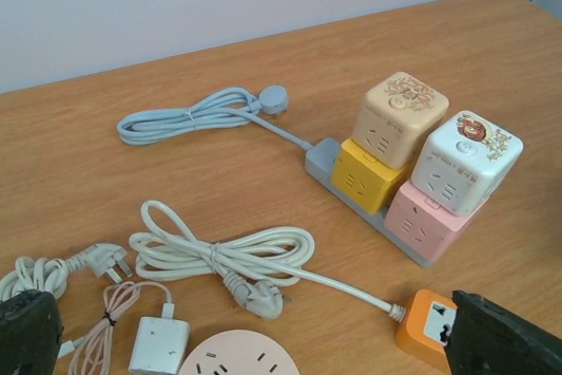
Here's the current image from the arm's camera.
If the gripper's shell got scuffed by the white cube socket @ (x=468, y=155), which side, right or left in the camera's view, would the scuff most likely be on? Right
If a person looks straight into the lens, is the plug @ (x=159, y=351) on their left side relative to the white cube socket? No
From the camera's view, does the plug add to the count of things on the gripper's right side? No
Facing the lens head-on, would the pink cube @ (x=414, y=219) be off to your left or right? Left
